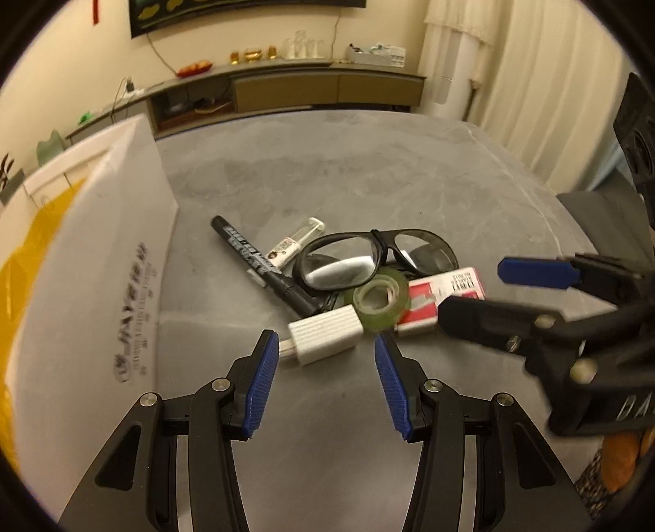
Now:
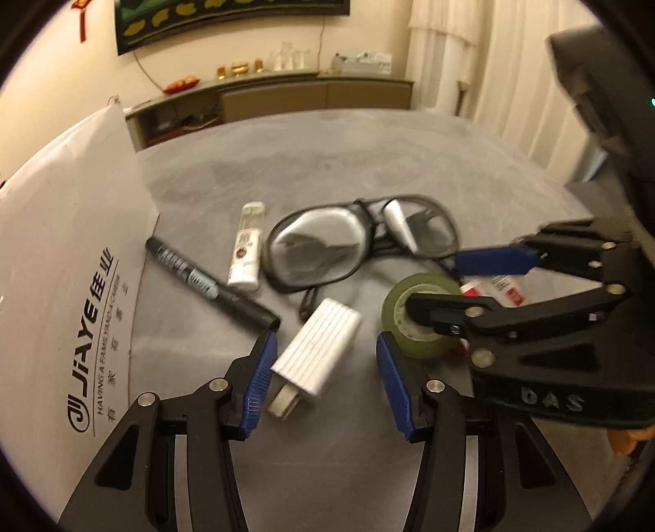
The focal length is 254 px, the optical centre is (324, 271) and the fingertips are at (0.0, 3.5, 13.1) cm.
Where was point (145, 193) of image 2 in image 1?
[169, 192]
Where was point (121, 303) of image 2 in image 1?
[151, 284]
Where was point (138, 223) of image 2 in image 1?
[164, 218]
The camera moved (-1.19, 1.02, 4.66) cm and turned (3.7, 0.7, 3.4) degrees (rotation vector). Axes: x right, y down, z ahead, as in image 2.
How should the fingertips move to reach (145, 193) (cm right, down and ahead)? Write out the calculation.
Match in image 1: (169, 192)
Lens distortion: too large to triangulate
Depth ≈ 17.3 cm
Right of the camera ≈ -15.6 cm
Down from the camera ≈ -6.8 cm
From the fingertips = (right, down, depth) - fingertips = (-15.6, -6.8, 17.3) - (0.0, 3.5, 13.1) = (-15.6, -10.3, 4.2) cm
Between the fingers? no
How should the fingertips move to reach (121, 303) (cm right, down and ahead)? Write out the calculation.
Match in image 1: (151, 284)
Lens distortion: too large to triangulate
Depth ≈ 12.0 cm
Right of the camera ≈ -12.7 cm
Down from the camera ≈ 2.0 cm
From the fingertips = (right, down, depth) - fingertips = (-12.7, 2.0, 12.0) - (0.0, 3.5, 13.1) = (-12.7, -1.5, -1.1) cm
Between the fingers? no
